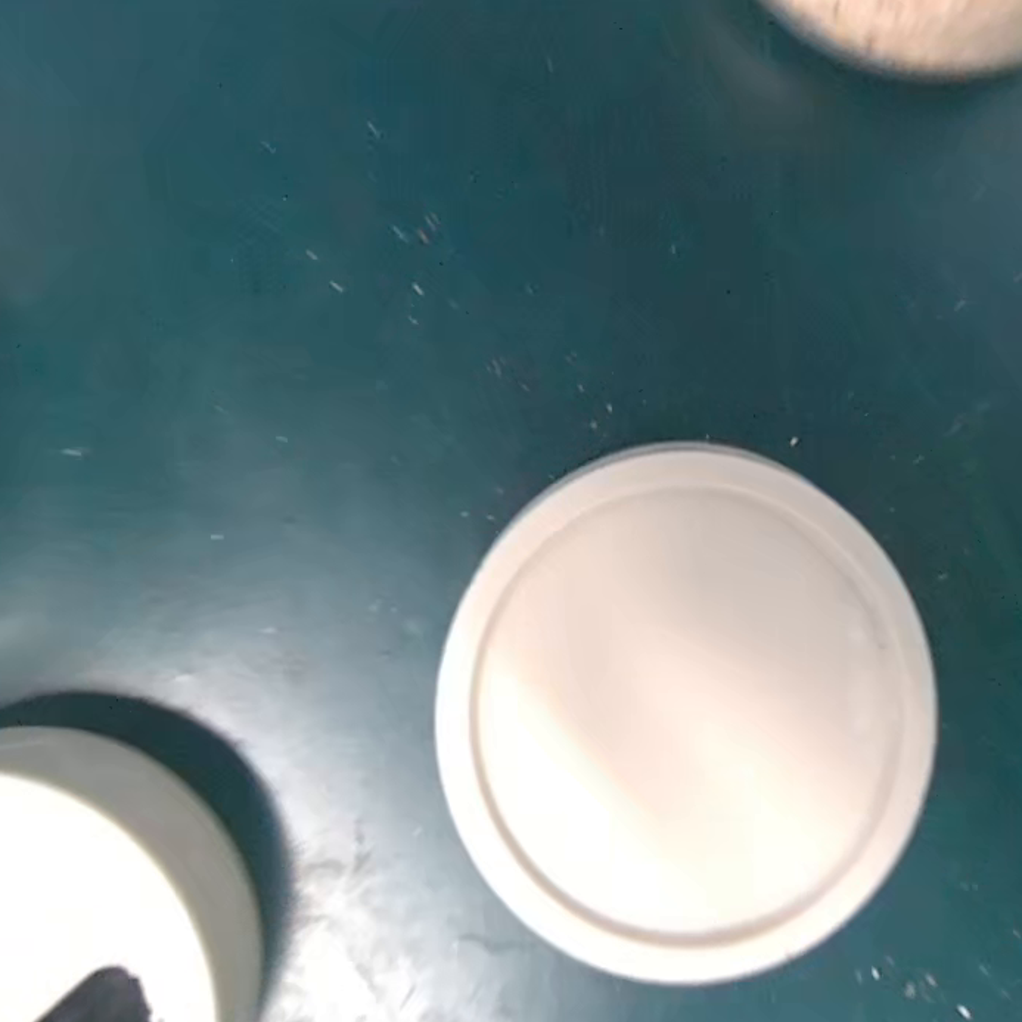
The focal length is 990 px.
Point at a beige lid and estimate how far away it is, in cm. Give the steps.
Location: (683, 707)
Edge pixels: (505, 908), (863, 529)
Size in pixels = sqrt((863 - 505)^2 + (908 - 529)^2) = 521 px
Physical size ≈ 8.1 cm
Distance = focal length * physical size / size in pixels = 990 * 8.1 / 521 = 15.4 cm
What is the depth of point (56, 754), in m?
0.165
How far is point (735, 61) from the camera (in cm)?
17.3
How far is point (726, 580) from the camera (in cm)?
16.2
